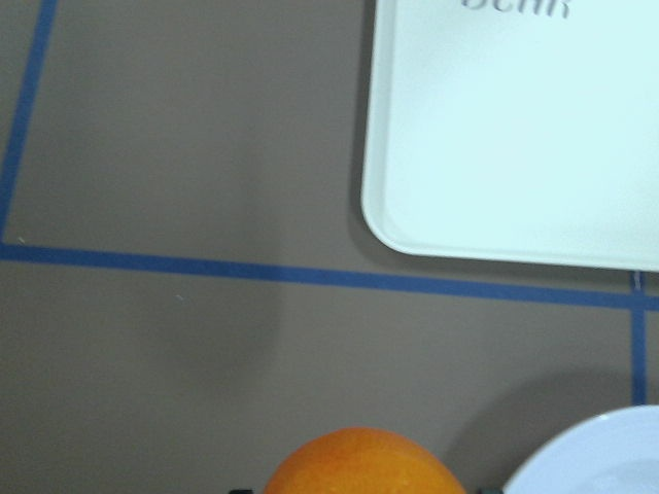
**Question:** What's the z-distance of the tray at 516,133 from the camera? No need to be exact.
**Answer:** 13 inches.

**Question:** Any idea how far the tray at 516,133 is from the orange at 366,466? No need to be exact.
**Answer:** 10 inches.

**Question:** Distance from camera: which is greater, the point at 4,413 or the orange at 366,466?
**Answer:** The point at 4,413.

**Question:** I'd like the distance from the camera to the point at 593,75. No need to be exact.
**Answer:** 13 inches.

